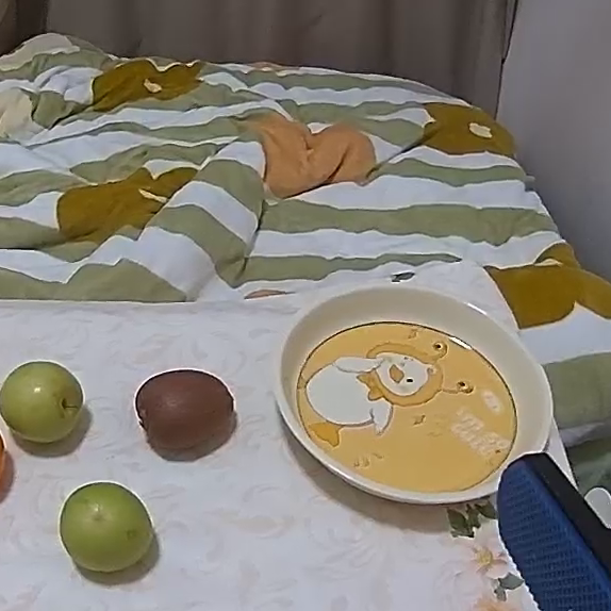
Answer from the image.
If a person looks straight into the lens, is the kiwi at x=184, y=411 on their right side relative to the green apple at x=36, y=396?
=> no
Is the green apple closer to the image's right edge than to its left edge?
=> no
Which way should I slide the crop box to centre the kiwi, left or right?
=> left
